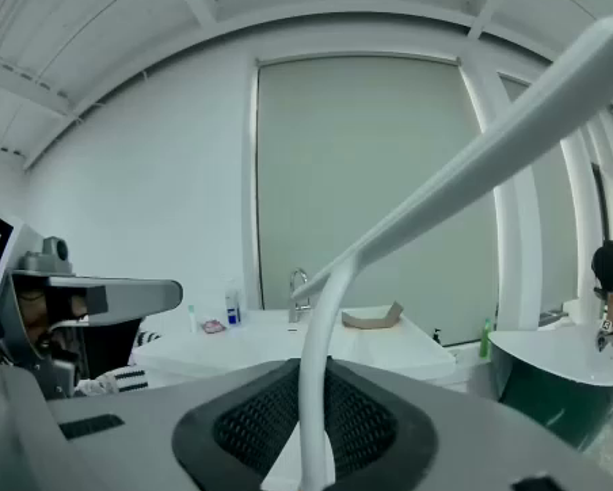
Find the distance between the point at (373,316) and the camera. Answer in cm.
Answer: 95 cm
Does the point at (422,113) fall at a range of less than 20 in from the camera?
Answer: No
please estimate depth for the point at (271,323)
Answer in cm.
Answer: 95 cm
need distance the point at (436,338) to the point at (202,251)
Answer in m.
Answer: 1.47 m
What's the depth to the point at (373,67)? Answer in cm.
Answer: 117 cm
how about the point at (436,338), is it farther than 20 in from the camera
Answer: Yes
